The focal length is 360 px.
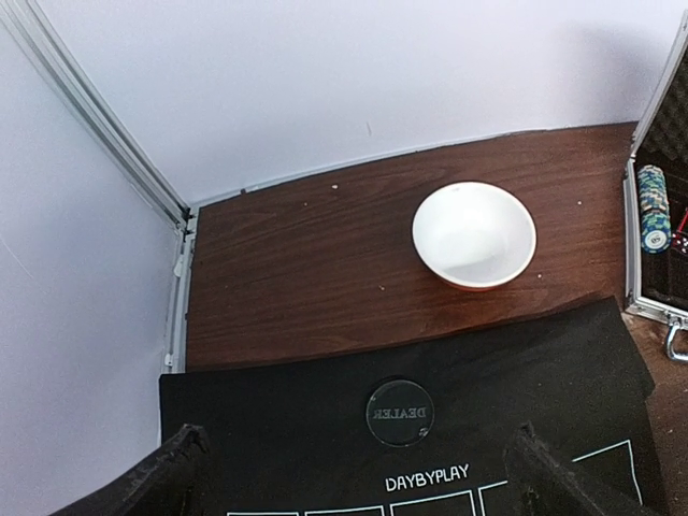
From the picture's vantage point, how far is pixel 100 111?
337 millimetres

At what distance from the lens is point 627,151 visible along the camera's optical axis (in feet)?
1.320

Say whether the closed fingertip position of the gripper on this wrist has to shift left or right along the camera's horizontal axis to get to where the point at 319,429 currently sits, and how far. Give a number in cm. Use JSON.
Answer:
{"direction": "left", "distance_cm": 3.3}

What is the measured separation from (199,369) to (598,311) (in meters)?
0.419

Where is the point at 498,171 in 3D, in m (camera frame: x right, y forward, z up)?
(0.181, 0.422, 0.122)

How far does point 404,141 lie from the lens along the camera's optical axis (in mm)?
462

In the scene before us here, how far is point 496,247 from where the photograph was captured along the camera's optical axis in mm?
346

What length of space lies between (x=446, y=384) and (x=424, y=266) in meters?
0.128

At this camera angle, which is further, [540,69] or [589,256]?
[540,69]

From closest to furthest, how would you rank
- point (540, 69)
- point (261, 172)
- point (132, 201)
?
point (540, 69)
point (132, 201)
point (261, 172)

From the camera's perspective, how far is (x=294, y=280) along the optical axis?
1.306 feet

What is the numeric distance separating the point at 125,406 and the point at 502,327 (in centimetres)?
40.1

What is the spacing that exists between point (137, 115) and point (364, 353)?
0.392 m

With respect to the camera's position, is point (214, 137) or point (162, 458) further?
point (214, 137)

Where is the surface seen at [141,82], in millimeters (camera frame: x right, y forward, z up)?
(-248, 333, 216)

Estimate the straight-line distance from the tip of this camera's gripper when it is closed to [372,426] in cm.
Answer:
22.4

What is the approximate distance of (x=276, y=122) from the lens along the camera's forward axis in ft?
1.366

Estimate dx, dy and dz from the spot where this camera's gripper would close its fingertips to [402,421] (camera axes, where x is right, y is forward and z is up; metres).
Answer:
(0.041, 0.203, -0.082)

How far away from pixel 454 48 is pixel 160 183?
0.425m

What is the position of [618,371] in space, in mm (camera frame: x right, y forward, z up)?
(244, 265, -95)

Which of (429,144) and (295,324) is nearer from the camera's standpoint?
(295,324)

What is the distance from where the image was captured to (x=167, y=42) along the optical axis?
0.300 m

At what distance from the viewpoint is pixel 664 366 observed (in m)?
0.267

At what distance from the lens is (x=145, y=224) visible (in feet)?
1.437

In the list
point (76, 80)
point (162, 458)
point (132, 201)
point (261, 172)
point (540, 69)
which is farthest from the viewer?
point (261, 172)

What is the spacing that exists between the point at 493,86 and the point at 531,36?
0.084 m

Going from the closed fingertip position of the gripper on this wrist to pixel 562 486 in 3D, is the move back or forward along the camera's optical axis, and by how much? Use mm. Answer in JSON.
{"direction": "back", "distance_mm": 33}
